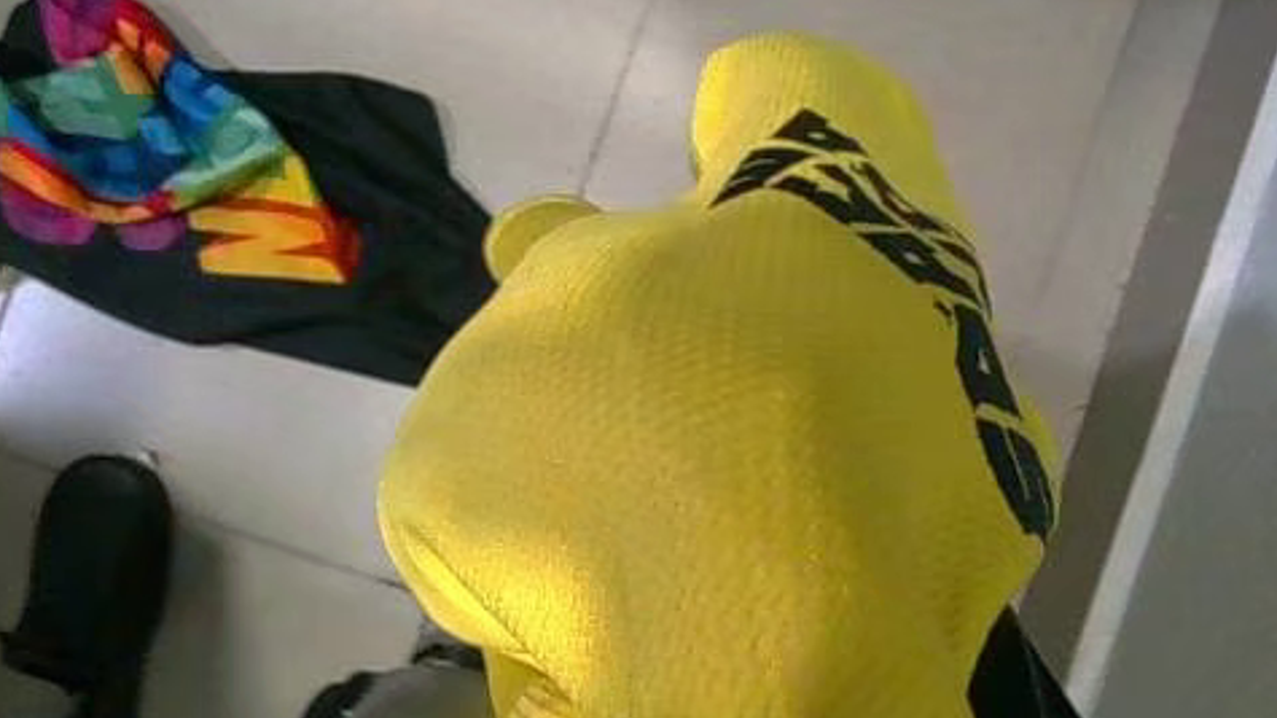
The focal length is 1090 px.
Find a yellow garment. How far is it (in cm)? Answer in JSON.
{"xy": [719, 480], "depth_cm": 6.8}
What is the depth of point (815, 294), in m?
0.083
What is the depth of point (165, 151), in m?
0.601
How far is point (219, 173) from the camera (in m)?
0.598
